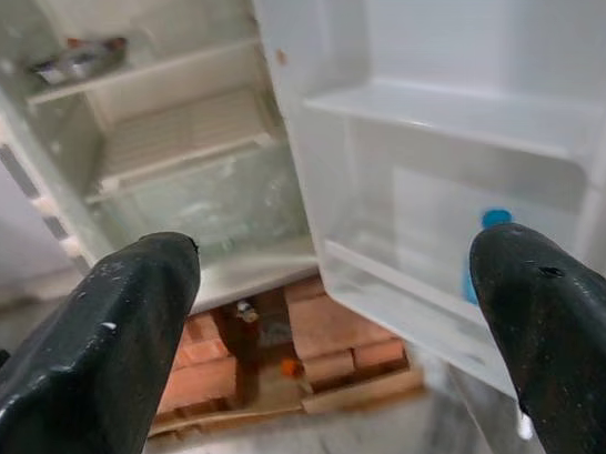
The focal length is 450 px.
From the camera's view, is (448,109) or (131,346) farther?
(448,109)

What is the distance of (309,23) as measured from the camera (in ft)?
1.647

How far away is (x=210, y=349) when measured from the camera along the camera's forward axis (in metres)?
0.947

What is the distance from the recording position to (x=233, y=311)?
3.368 feet

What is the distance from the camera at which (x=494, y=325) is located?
91 millimetres

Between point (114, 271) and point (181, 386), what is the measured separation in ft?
3.064

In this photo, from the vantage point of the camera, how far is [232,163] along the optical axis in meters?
0.812

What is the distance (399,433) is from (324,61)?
684 millimetres

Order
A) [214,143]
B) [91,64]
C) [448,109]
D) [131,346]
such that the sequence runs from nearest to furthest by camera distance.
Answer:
[131,346]
[448,109]
[91,64]
[214,143]

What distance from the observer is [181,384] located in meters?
0.929

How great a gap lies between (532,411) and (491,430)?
2.858 ft

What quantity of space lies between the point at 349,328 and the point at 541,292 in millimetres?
783

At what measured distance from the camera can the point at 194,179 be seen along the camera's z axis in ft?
2.670

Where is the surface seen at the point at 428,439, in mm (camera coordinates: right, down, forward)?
(233, 394, 832)

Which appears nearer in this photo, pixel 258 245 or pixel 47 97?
pixel 47 97

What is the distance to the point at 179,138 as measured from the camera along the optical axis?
2.771 feet

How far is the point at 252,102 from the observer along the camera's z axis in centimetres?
90.9

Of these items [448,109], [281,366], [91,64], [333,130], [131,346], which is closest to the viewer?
[131,346]

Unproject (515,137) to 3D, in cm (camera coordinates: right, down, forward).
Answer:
(18.1, -7.7, 38.5)

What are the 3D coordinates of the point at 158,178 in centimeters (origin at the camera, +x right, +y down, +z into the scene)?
(-25.1, -8.4, 78.6)

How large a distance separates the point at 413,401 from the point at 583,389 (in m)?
0.901

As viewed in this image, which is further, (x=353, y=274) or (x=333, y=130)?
(x=353, y=274)

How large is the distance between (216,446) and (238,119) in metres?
0.637
